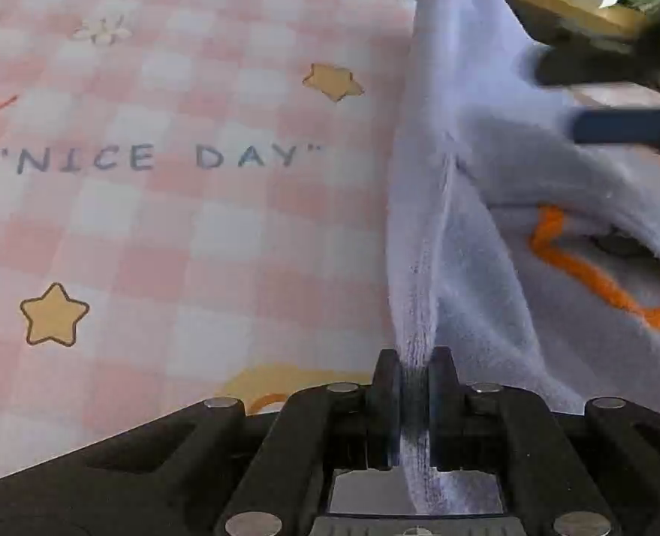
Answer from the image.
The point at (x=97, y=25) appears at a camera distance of 28 centimetres.
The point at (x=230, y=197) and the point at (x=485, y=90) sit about 13 centimetres from each other.
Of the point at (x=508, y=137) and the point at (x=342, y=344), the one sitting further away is the point at (x=508, y=137).
